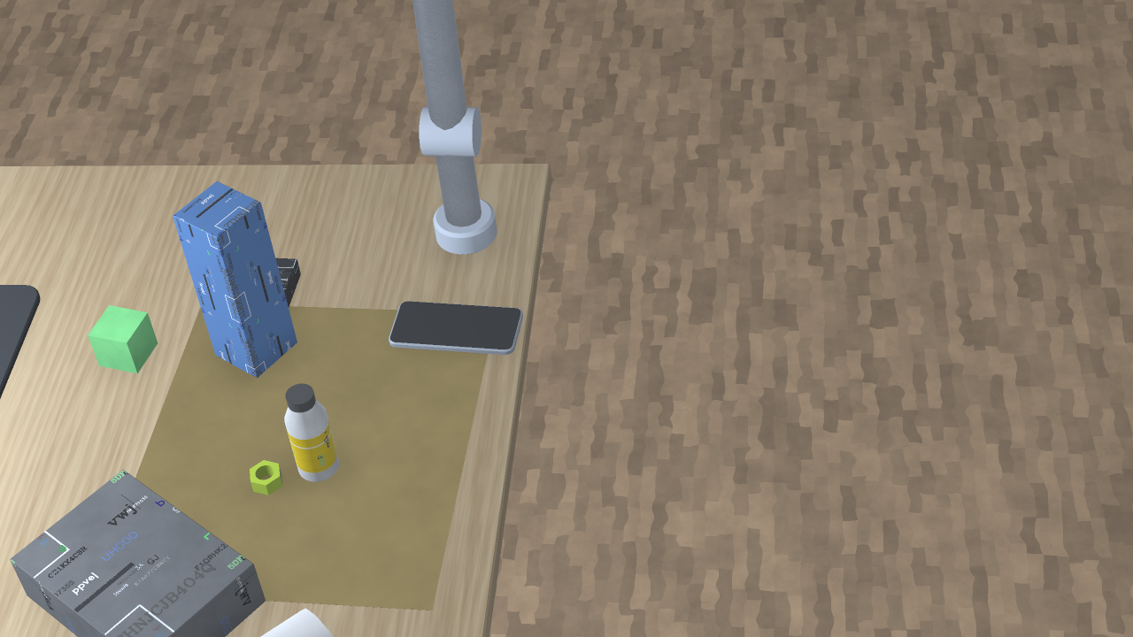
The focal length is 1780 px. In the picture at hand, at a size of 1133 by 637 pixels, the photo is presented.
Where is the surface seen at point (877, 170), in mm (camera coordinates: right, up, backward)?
(612, 291, -3501)

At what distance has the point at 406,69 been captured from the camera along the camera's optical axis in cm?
385.5

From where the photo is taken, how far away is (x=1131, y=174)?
3.44 metres

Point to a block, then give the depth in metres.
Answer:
[123,339], 2.047 metres

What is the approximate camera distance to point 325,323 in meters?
2.11

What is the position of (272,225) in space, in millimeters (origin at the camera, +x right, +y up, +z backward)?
(-372, 118, -2249)

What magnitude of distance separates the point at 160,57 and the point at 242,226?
215.5 centimetres

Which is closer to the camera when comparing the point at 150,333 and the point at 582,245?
the point at 150,333

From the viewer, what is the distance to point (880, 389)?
10.134ft

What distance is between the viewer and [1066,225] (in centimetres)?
334.8

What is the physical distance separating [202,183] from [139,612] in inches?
28.95

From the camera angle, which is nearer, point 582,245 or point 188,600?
point 188,600

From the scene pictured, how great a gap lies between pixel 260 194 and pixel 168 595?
0.69m

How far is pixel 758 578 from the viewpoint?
2823 mm

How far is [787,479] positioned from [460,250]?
996 mm

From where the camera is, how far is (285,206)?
7.456ft

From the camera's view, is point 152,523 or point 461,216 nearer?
point 152,523

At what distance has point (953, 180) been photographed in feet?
11.36

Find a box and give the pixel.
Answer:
[136, 569]
